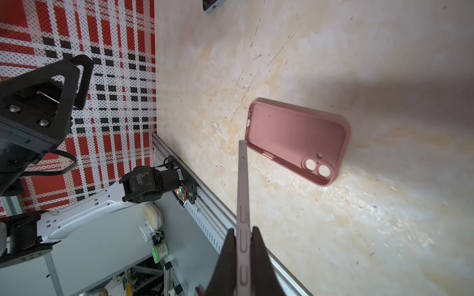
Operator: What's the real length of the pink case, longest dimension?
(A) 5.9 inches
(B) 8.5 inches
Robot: (A) 5.9 inches
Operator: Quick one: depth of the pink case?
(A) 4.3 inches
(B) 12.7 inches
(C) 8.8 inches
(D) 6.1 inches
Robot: (C) 8.8 inches
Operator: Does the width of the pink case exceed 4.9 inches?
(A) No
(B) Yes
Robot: (A) No
